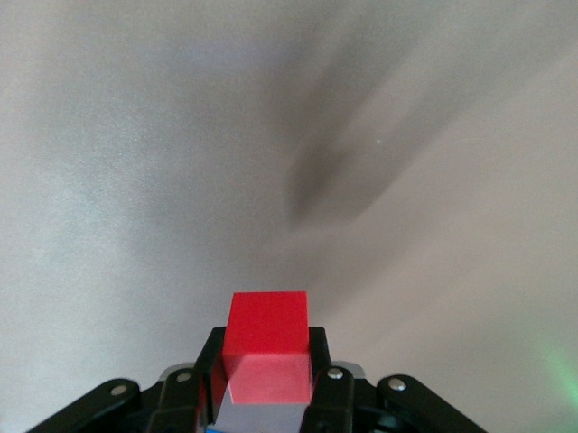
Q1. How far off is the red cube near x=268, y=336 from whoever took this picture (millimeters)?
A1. 144 millimeters

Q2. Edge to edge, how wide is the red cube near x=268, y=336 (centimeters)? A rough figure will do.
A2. 3 centimeters

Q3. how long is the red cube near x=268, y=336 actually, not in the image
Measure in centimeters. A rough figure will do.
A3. 5 centimeters

